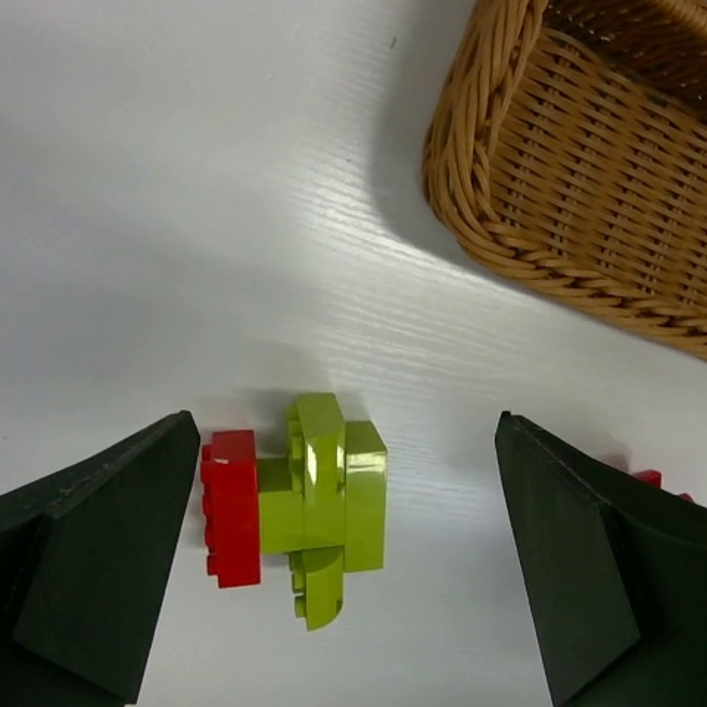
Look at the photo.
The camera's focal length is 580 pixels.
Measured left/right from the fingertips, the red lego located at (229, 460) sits 52 millimetres left.
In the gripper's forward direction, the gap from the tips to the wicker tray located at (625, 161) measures 157 millimetres.
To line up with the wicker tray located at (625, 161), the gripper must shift right.
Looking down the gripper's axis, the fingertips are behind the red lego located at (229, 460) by 40 millimetres.
